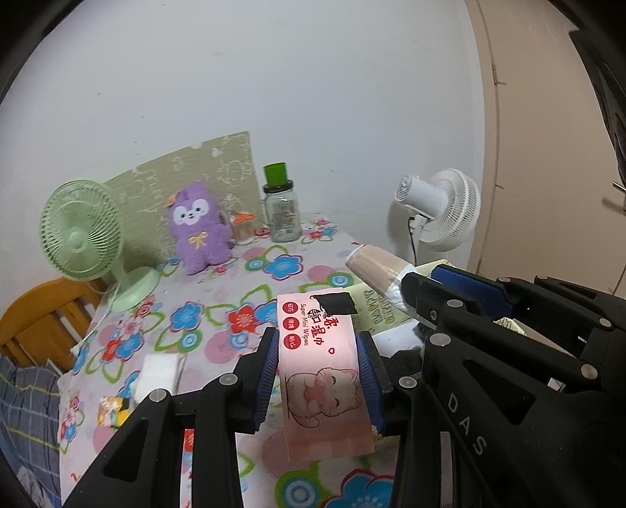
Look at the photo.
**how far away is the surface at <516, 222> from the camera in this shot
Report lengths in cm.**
80.9 centimetres

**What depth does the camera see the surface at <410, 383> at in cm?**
7.1 centimetres

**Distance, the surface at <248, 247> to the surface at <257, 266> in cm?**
10.3 centimetres

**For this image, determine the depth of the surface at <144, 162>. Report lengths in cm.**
45.9 centimetres

